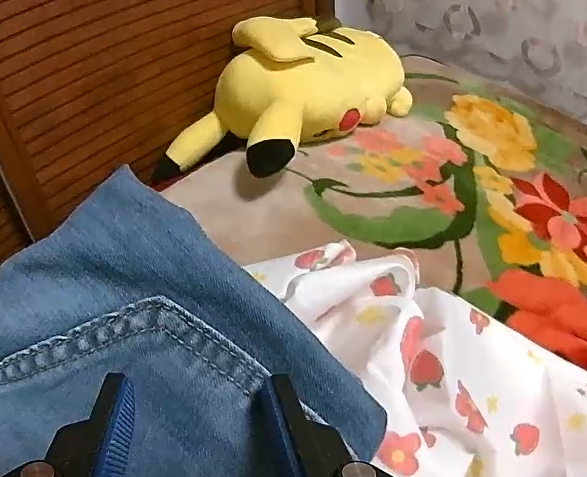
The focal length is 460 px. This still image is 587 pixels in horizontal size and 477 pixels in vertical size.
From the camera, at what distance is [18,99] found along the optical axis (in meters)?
0.349

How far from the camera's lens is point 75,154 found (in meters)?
0.426

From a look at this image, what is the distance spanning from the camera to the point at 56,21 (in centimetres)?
34.9

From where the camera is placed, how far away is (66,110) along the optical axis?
39.8cm

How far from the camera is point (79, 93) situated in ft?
1.322

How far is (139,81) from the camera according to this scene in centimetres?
45.9

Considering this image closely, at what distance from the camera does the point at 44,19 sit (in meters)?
0.338

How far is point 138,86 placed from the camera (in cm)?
45.9

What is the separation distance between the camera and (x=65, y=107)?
39.5 centimetres
